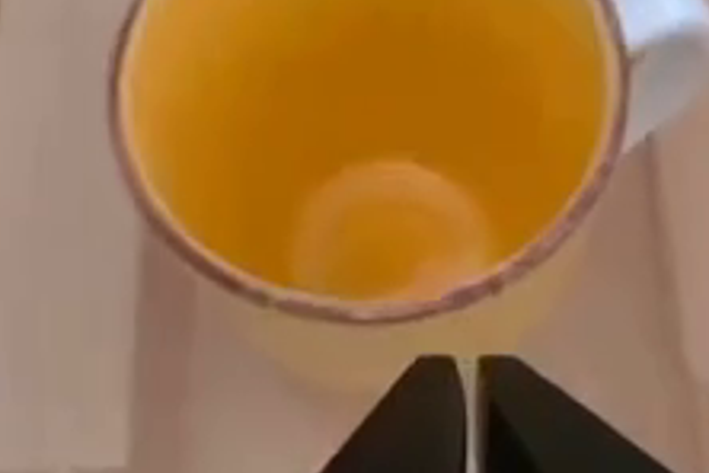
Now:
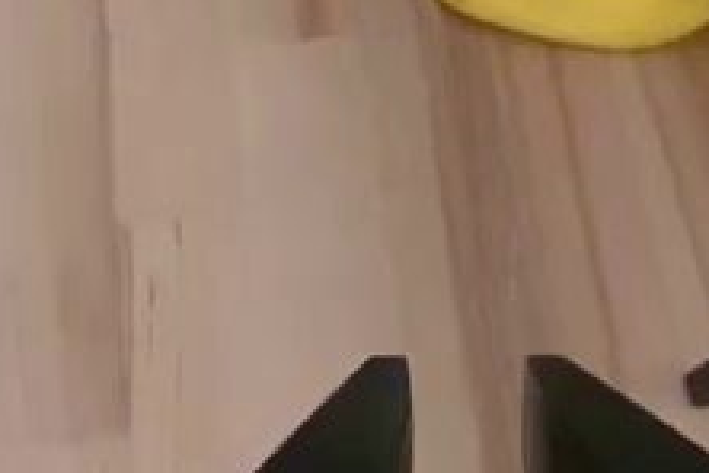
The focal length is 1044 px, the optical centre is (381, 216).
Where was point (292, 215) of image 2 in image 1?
out of view
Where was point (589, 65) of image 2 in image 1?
out of view
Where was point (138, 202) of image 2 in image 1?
out of view
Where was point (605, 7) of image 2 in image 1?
out of view
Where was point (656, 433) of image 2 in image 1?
on the gripper
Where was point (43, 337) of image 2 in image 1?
out of view
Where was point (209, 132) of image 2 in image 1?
out of view
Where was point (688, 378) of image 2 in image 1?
out of view
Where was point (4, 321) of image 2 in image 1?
out of view
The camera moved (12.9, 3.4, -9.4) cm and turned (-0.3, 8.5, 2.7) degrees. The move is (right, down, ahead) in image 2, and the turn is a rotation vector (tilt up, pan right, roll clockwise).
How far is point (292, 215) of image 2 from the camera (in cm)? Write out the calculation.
In image 1: out of view, so can't triangulate
Depth by eye: about 36.3 cm
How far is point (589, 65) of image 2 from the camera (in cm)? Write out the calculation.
In image 1: out of view, so can't triangulate
Depth by eye: about 39.3 cm
